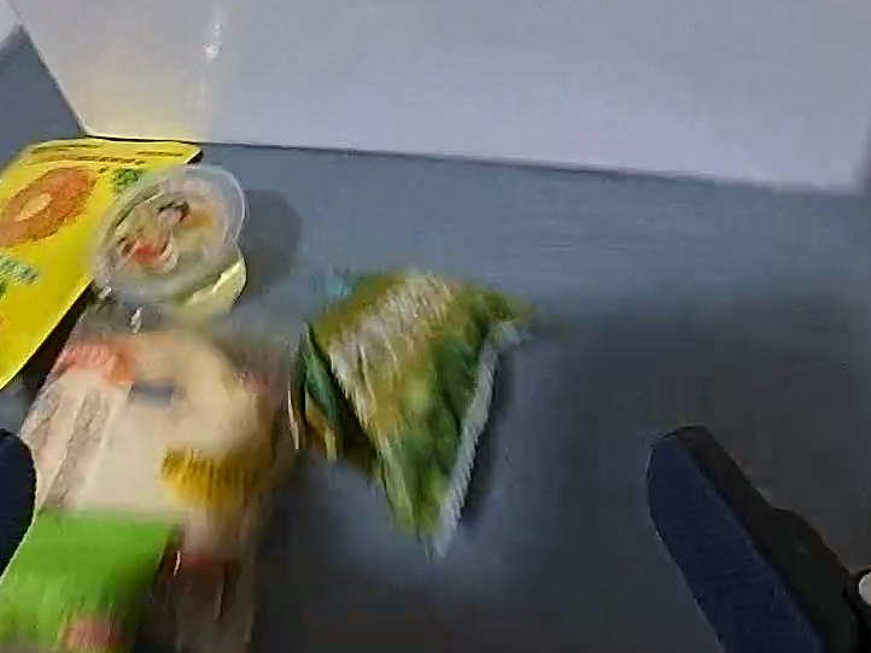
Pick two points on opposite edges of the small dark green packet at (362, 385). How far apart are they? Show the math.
Physical size ≈ 4.4 cm
Endpoints: (295, 363), (486, 426)
Apparent size = √((486 - 295)² + (426 - 363)²) = 201 px
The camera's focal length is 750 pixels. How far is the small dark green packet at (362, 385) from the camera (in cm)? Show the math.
Depth = focal length × physical size / apparent size = 750 × 4.4 / 201 = 16.4 cm
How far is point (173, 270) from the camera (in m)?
0.194
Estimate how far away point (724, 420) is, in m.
0.158
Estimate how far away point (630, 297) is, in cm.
18.8
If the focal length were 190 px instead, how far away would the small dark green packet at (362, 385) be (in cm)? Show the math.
Depth = focal length × physical size / apparent size = 190 × 4.4 / 201 = 4.2 cm
